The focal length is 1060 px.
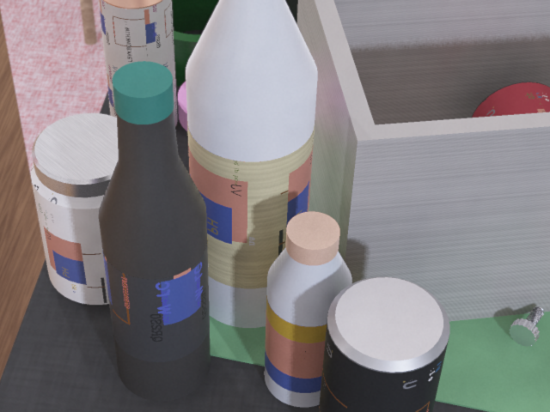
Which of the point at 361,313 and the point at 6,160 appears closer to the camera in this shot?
the point at 361,313

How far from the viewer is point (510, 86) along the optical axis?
79.1cm

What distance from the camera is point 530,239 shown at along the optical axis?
0.676 metres

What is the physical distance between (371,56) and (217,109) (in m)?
0.235

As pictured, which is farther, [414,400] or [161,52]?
[161,52]

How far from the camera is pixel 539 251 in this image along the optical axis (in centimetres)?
68.6

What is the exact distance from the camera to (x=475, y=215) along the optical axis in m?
0.653

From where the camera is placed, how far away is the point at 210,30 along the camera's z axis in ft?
1.920

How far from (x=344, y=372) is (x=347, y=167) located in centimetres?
13.0

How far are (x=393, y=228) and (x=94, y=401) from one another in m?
0.216

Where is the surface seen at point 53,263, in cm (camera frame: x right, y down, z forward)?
(-14.6, 3.8, 70.7)

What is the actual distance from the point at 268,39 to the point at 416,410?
21.8cm

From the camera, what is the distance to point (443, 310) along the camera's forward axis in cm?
57.6

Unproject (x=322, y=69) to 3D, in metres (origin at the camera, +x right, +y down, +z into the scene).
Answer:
(0.031, -0.089, 0.688)

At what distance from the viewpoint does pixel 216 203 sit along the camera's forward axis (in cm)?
64.2

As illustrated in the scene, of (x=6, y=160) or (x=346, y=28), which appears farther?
(x=6, y=160)

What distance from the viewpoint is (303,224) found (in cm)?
59.8
